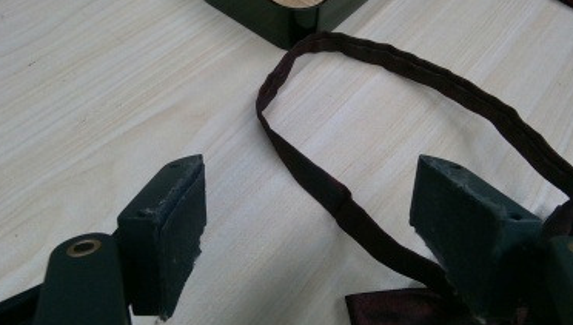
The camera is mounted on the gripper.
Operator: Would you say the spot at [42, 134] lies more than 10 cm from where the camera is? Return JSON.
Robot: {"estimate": true}
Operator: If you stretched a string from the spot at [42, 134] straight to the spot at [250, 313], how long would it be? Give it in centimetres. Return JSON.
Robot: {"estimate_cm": 14.0}
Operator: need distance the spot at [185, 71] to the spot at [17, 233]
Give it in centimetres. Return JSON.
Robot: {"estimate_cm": 11.5}
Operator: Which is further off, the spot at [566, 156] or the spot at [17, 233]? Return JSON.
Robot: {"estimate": "spot at [566, 156]"}
